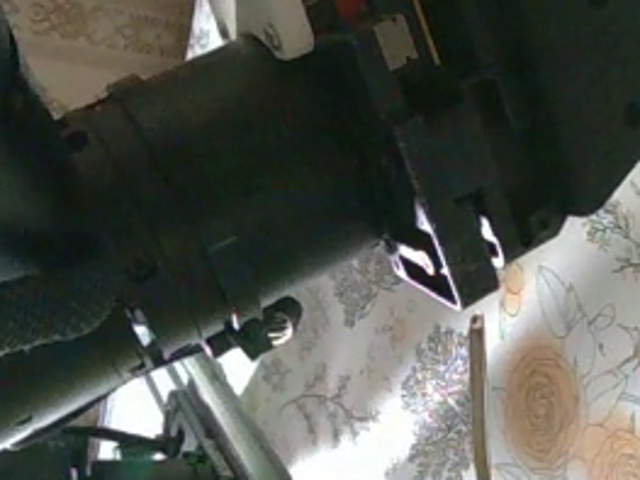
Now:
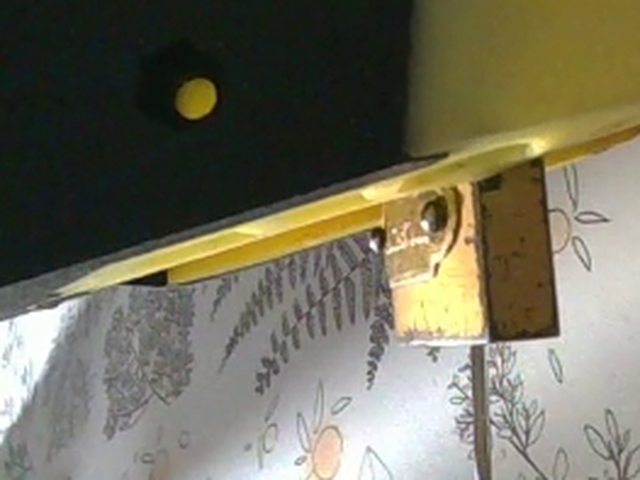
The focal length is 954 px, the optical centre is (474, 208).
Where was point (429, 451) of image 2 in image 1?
[576, 255]
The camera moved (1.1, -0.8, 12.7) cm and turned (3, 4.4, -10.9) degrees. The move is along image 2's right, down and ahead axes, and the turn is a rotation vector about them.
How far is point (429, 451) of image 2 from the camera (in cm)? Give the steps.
Match in image 1: (576, 255)
Lens distortion: small
Without the rotation = (576, 255) rotated by (-3, -4.4, 10.9) degrees = (488, 316)
Parallax in y = 316 − 451 = -135 px
Pixels from centre = 316 − 208 = 108 px
Depth = (focal length × move down − pixels from centre × move ahead) / parallax = (954 × (-0.8) − 108 × 12.7) / (-135) = (-763.2 − 1371.6) / (-135) = -2134.8 / (-135) = 15.8 cm
